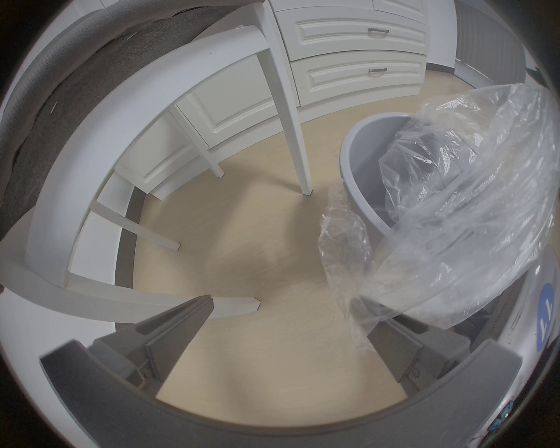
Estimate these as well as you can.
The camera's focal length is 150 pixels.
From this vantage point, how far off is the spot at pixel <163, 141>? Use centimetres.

43.7

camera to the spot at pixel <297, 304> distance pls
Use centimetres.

31.6

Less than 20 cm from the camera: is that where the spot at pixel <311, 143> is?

no

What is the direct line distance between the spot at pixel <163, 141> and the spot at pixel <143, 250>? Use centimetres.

49.9

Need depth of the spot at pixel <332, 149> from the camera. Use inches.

18.7

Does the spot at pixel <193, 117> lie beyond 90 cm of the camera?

no

